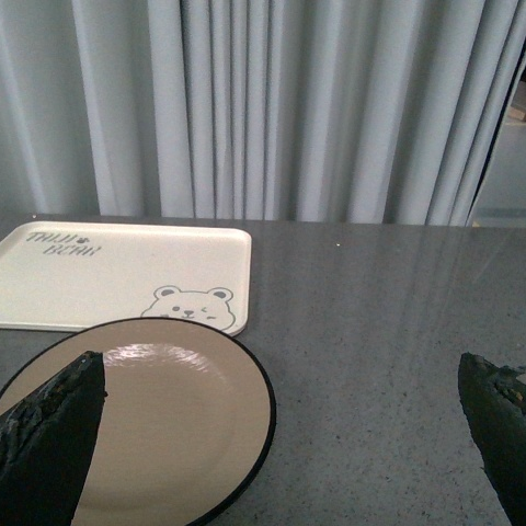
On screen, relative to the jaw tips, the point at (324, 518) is lower.
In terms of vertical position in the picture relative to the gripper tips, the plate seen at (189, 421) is further down.
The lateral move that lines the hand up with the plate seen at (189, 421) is 4.9 centimeters to the left.
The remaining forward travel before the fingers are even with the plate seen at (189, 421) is 17.7 centimeters.
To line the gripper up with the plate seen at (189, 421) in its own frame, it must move 22.6 centimeters down.
